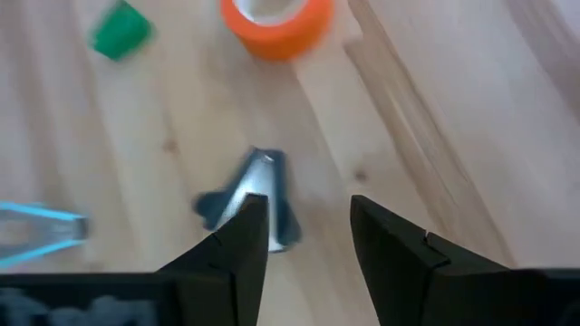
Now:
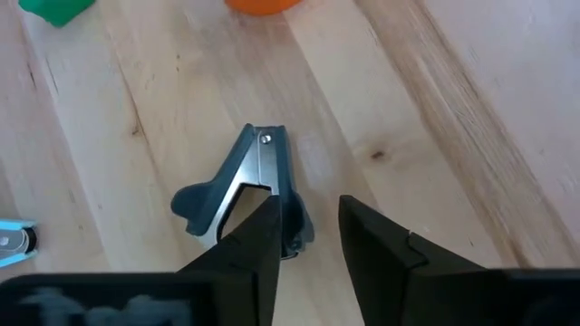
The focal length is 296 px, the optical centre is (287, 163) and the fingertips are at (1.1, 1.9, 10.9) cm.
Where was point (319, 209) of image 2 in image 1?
[308, 216]
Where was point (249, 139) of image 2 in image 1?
[252, 158]
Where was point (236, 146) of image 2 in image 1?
[242, 163]
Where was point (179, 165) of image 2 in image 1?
[204, 174]
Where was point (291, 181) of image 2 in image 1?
[287, 192]
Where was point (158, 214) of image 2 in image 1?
[182, 212]
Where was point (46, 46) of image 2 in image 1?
[106, 78]
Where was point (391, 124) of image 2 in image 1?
[372, 152]
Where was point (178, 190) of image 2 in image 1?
[196, 194]
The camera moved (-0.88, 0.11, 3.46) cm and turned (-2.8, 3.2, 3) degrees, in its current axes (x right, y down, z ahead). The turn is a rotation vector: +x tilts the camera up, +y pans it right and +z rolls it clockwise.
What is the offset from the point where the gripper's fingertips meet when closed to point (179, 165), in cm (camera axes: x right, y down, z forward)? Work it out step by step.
Same point in image 1: (204, 174)
Lens distortion: small
With the camera's turn undone = (204, 174) rotated by (2.8, -3.2, -3) degrees = (186, 164)
Shift in x = 186 − 179 = 7 px, too small to triangulate
Depth by eye ≈ 14.7 cm
Right of the camera = (x − centre x) × depth / focal length = (179 − 287) × 14.7 / 296 = -5.4 cm
Down from the camera = (y − centre y) × depth / focal length = (165 − 163) × 14.7 / 296 = 0.1 cm
Offset = (right, down, depth) − fingertips = (-5.4, 0.1, 14.7) − (1.1, 1.9, 10.9) = (-6.5, -1.8, 3.8) cm
Is that point where the fingertips would close? no
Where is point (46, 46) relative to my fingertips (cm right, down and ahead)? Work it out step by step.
Same point in image 1: (106, 78)
Lens distortion: small
With the camera's turn undone = (106, 78) rotated by (2.8, -3.2, -3) degrees = (75, 69)
Shift in x = 75 − 46 = 29 px
Pixels from centre = 75 − 287 = -212 px
Depth = (focal length × move right − pixels from centre × move ahead) / shift = (296 × (-0.88) − (-212) × 3.46) / 29 = (-260.48 − (-733.52)) / 29 = 473.04 / 29 = 16.3 cm
Right of the camera ≈ -13.5 cm
Down from the camera ≈ -6.5 cm
Offset = (right, down, depth) − fingertips = (-13.5, -6.5, 16.3) − (1.1, 1.9, 10.9) = (-14.6, -8.4, 5.4) cm
Is that point where the fingertips would close? no
